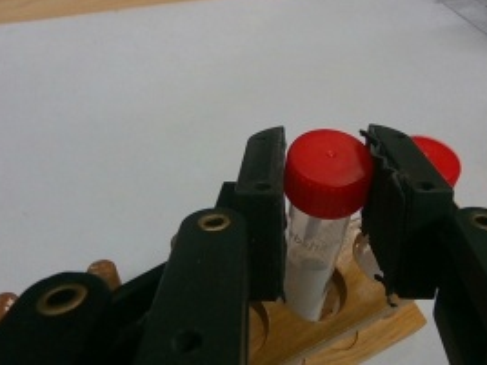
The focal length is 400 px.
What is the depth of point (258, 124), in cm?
30.3
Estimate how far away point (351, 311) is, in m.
0.13
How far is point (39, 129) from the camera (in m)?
0.27
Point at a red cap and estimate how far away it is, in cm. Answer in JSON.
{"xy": [327, 177], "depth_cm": 8.1}
